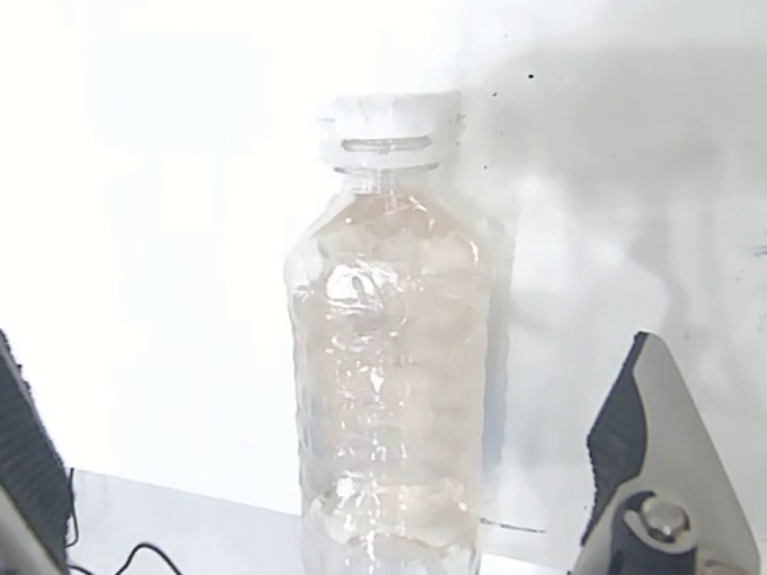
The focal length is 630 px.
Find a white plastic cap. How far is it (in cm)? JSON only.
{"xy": [363, 130], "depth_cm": 18.2}
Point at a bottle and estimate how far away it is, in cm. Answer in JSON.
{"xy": [385, 280], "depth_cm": 19.2}
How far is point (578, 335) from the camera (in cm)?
22.6
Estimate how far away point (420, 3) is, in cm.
19.9
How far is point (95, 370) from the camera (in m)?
0.29
